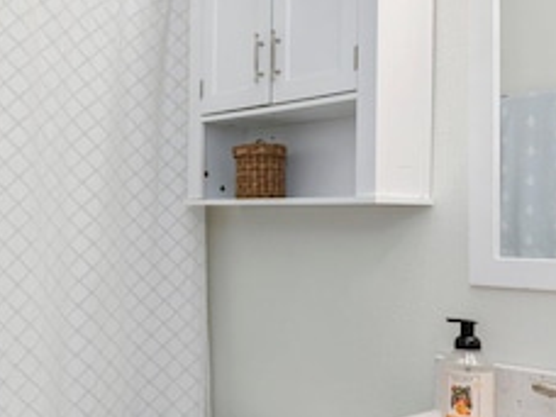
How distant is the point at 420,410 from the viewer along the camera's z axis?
1.45 m

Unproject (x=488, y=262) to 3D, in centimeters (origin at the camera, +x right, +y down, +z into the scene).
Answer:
(37, 10, 135)

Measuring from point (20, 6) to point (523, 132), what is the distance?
42.8 inches

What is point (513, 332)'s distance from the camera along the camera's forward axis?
132cm

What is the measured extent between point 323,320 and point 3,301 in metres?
0.71

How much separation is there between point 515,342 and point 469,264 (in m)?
0.16

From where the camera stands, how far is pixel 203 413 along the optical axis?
1.88 metres

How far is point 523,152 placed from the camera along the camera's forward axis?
52.5 inches

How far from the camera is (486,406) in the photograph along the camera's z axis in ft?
4.05

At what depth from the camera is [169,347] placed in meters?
1.84

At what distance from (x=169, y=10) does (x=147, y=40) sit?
110 millimetres

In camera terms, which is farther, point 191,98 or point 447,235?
point 191,98

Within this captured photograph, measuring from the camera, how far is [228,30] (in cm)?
163

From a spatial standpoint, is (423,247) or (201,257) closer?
(423,247)

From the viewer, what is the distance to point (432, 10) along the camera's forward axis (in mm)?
1458

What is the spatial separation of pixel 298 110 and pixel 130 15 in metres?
0.59

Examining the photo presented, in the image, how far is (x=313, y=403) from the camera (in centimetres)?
165

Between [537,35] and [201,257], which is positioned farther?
[201,257]

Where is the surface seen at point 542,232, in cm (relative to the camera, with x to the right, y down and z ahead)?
(44, 5, 130)

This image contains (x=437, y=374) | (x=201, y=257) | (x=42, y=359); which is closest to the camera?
(x=437, y=374)

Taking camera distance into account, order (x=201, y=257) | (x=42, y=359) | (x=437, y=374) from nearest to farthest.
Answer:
(x=437, y=374)
(x=42, y=359)
(x=201, y=257)

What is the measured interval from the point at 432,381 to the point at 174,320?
2.29 ft

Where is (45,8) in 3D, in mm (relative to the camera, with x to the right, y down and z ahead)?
(-537, -452, 1671)
